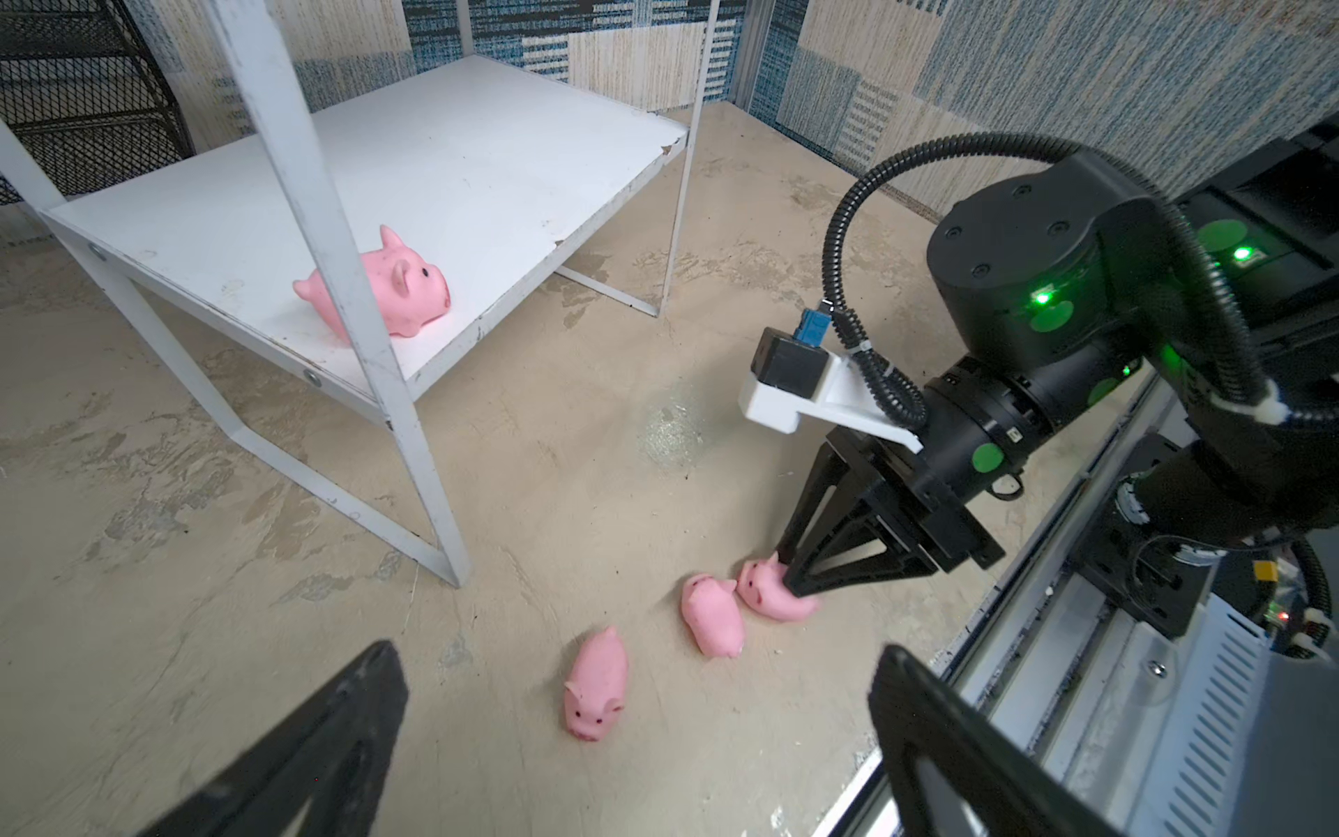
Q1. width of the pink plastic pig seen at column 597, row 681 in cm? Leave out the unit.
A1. 3.0

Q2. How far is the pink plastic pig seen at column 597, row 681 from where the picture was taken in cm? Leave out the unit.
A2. 24.4

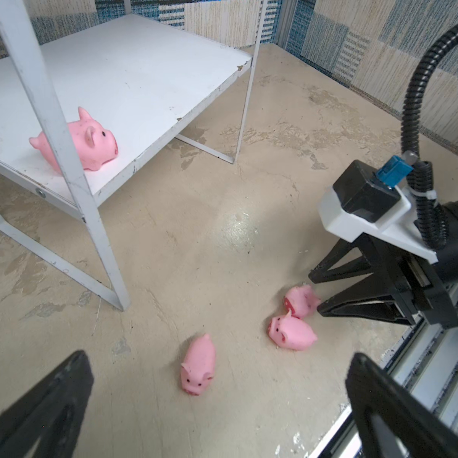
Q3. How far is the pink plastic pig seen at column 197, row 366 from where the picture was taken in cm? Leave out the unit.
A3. 24.1

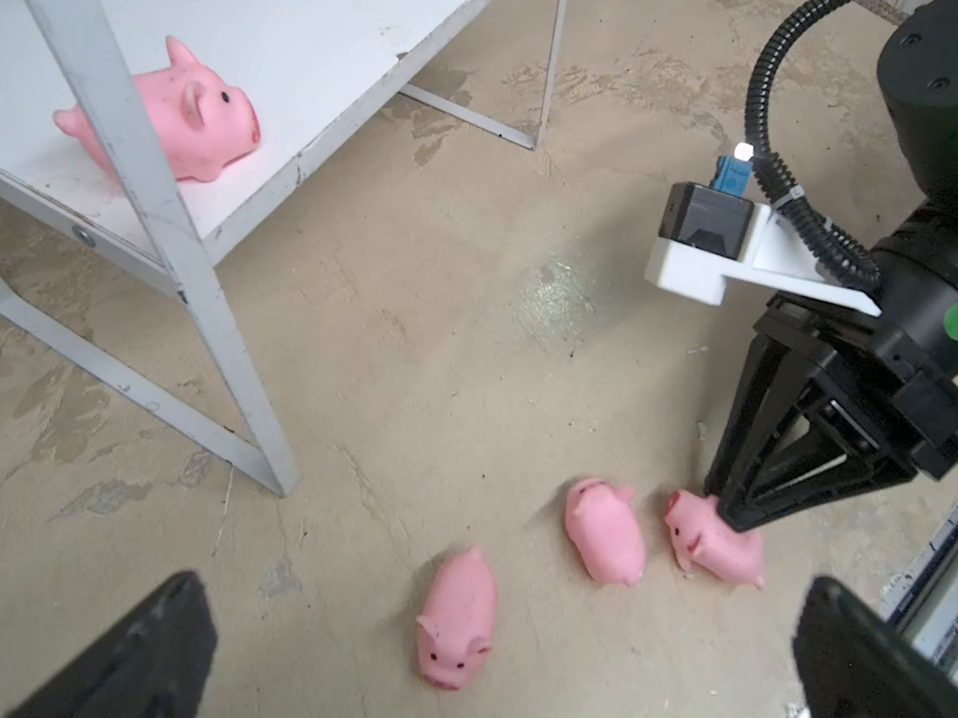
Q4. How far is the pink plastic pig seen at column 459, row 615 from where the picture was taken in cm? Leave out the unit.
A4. 24.2

